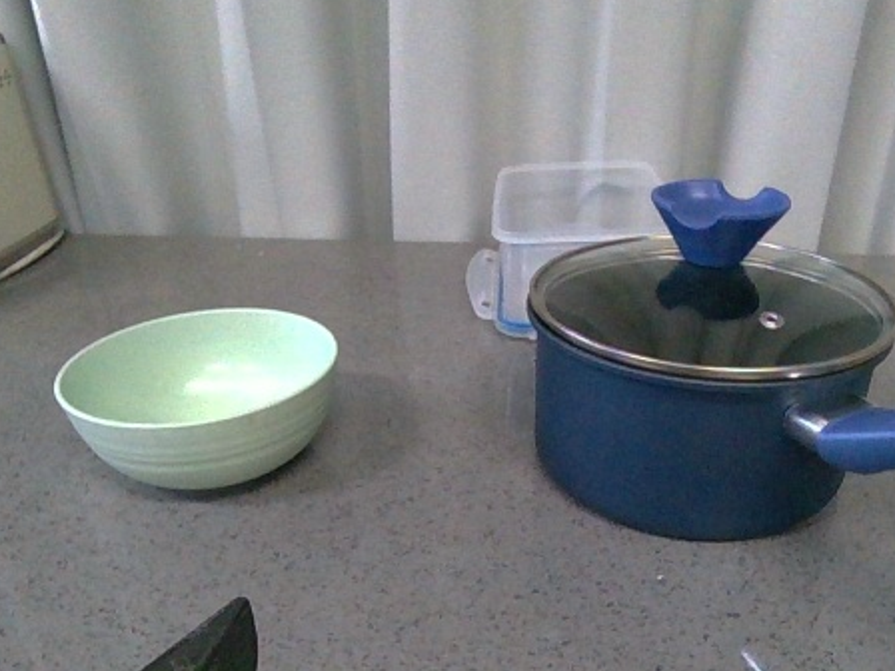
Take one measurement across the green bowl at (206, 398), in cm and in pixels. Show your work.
True size ≈ 12.4 cm
Edges: (56, 398), (330, 398)
Size in pixels = 330 − 56 = 274 px
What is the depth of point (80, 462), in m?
0.419
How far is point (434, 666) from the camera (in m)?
0.297
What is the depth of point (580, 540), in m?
0.361
